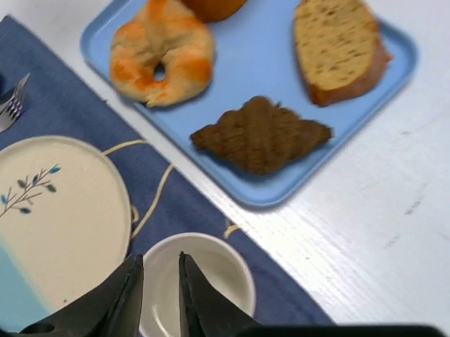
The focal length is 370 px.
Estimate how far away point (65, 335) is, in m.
0.070
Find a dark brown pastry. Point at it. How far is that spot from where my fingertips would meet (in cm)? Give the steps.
Where the fingertips would meet: at (160, 262), depth ≈ 14.9 cm
Dark brown pastry: at (260, 136), depth ≈ 30.2 cm
Forward = object depth − fingertip depth = 30.2 − 14.9 = 15.3 cm
Right of the fingertips ≈ 7.6 cm
Down from the fingertips ≈ -8.7 cm
Distance = √(forward² + right² + down²) = √(15.3² + 7.6² + (-8.7)²) = 19.2 cm
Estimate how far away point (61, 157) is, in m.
0.394
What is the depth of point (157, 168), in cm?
36.2
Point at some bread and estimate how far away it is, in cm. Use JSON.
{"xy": [342, 58], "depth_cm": 32.7}
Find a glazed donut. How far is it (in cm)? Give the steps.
Position in the image: (164, 34)
Edge pixels: (125, 95), (200, 21)
Size in pixels = √((200 − 125)² + (95 − 21)²) = 105 px
Actual size ≈ 10.2 cm
Depth = focal length × actual size ÷ size in pixels = 370 × 10.2 ÷ 105 = 35.9 cm
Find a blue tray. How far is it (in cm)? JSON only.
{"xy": [255, 64], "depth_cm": 37.3}
